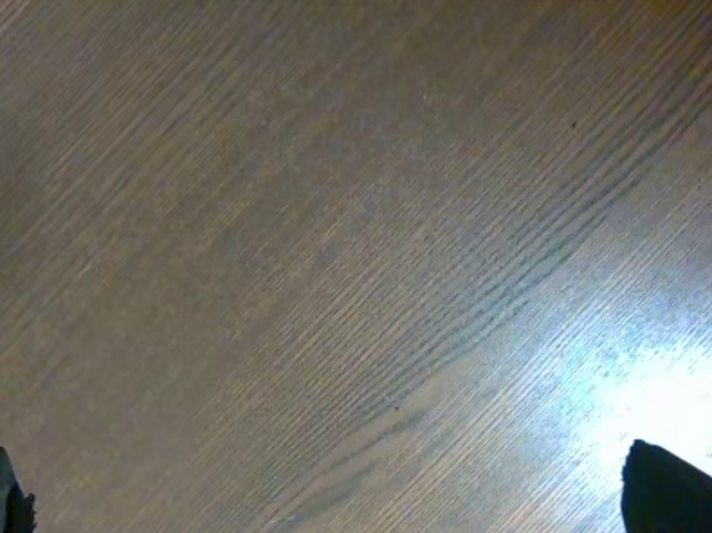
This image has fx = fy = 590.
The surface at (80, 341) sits 11 in from the camera.
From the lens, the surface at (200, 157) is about 11 in away.
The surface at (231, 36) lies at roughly 11 in from the camera.
